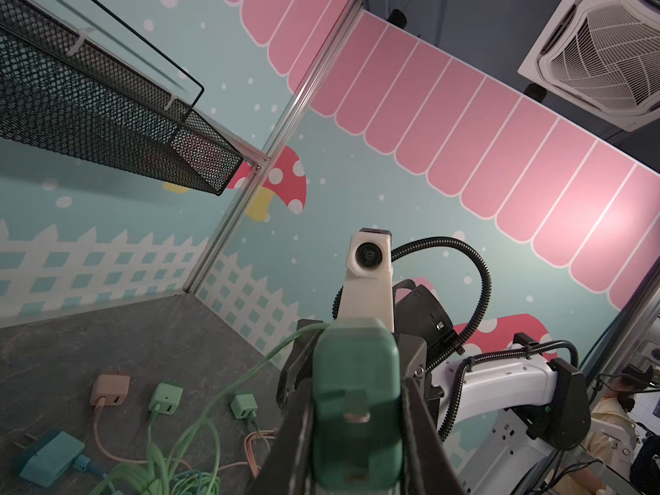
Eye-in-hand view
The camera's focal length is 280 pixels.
Please estimate how far pixel <483, 120> lies from pixel <221, 43>. Report lengths in centimeters. A rough figure will do. Answer: Roughly 64 cm.
Is pixel <376, 114> out past 200 cm from the camera? Return a boolean. Answer: False
Given pixel <613, 257> and pixel <383, 345>, return the one closer to the camera. Answer: Pixel <383, 345>.
distance from camera to pixel <483, 120> in centimeters? A rough figure will do. Answer: Roughly 69 cm.
For this image, determine the depth of pixel <221, 43>. Report lengths in centimeters. A rough figure will do. Answer: Roughly 56 cm.
Please compute the straight-line distance between pixel <173, 346> and pixel <376, 114>. Report lengths in centimeters. A rough figure will do. Answer: Roughly 74 cm.
For this image, is the camera closer to pixel <298, 252> or not, when compared with pixel <173, 346>? Return a boolean. Answer: False
what's the real distance pixel <383, 345> to pixel <298, 252>
Report lengths in centimeters. A rough figure will do. Answer: Roughly 75 cm.
